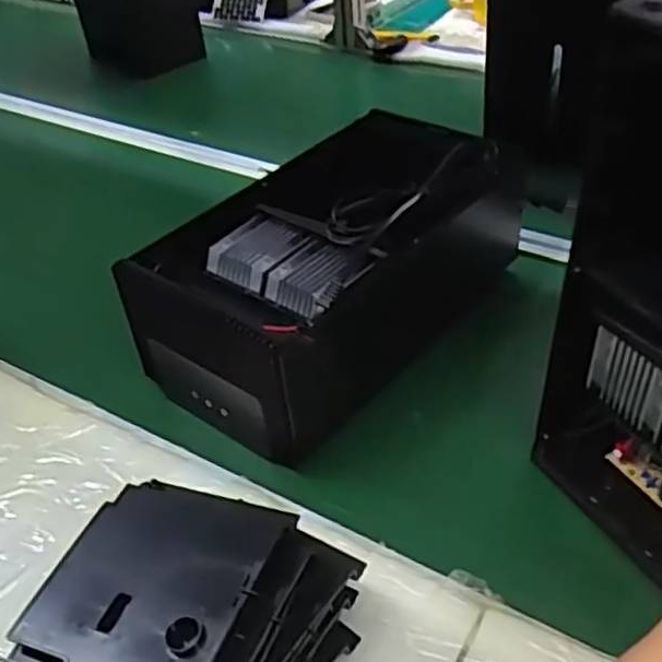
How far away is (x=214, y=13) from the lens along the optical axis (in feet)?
4.709

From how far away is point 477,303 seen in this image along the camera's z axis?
75.0 centimetres

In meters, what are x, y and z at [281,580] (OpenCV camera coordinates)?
(-0.028, 0.143, 0.435)

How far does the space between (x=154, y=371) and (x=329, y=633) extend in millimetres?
295

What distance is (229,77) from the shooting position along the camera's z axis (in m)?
1.468

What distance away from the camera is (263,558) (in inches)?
17.00

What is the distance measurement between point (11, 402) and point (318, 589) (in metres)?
0.373

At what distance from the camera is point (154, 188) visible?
1174 mm

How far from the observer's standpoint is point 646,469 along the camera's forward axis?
568mm

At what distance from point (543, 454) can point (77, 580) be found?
14.08 inches

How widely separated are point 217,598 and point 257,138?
123.6 centimetres

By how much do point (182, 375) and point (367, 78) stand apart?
33.84 inches

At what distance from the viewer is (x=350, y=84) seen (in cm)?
137.4

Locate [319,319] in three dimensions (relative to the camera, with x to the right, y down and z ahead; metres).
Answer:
(-0.009, -0.009, 0.577)

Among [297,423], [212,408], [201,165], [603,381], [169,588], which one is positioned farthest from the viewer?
[201,165]

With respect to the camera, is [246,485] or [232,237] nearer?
[246,485]

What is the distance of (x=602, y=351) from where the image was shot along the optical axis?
52.4 cm

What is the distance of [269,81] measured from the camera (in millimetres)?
1493

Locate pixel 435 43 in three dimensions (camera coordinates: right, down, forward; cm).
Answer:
(17.5, -48.3, 127.8)

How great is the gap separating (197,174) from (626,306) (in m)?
0.833

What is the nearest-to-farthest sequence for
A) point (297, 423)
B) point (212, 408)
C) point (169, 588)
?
point (169, 588) → point (297, 423) → point (212, 408)

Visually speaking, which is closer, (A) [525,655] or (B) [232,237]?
(A) [525,655]

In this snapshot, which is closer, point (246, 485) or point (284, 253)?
point (246, 485)
